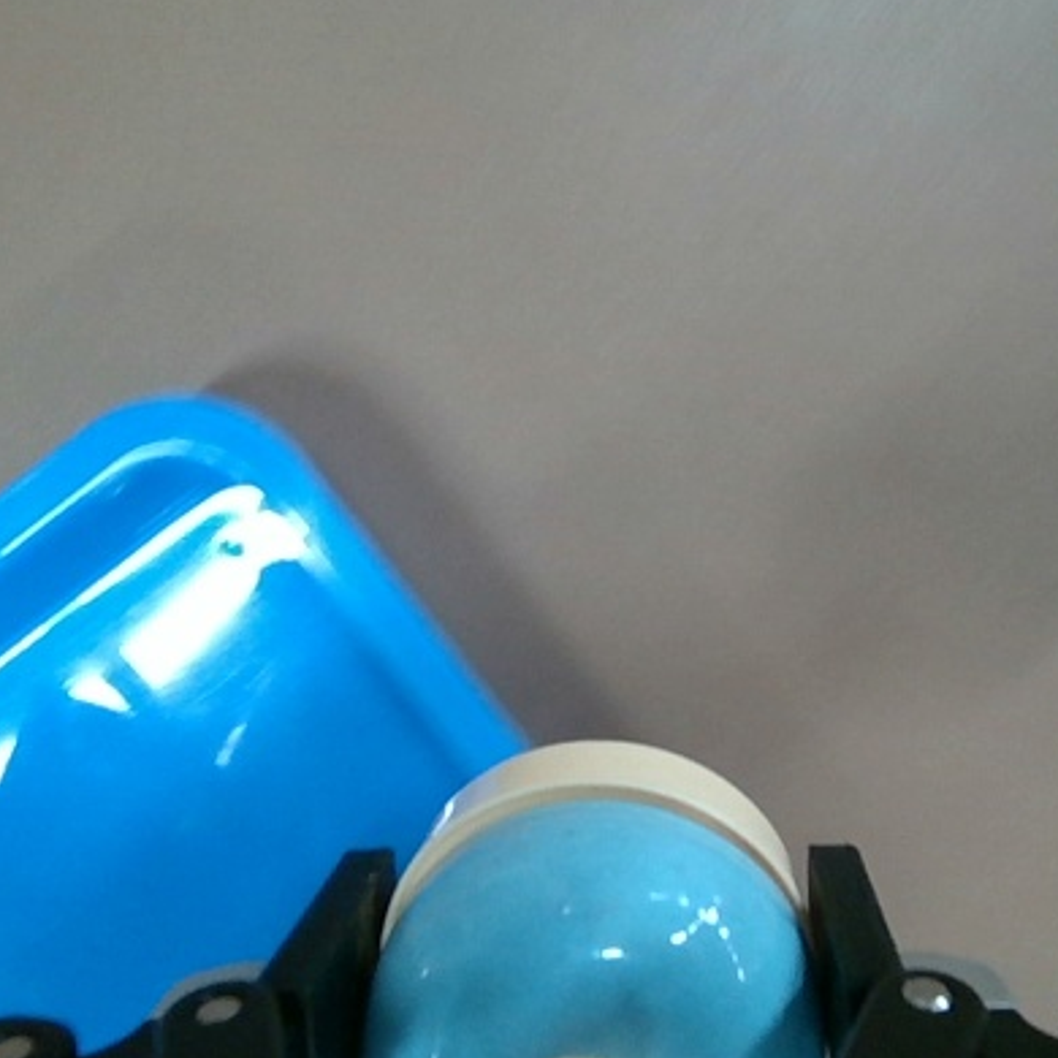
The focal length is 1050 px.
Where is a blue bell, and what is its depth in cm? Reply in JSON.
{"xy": [598, 980], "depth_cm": 11.5}
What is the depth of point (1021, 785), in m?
0.29
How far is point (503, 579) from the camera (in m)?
0.28
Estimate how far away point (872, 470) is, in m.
0.28
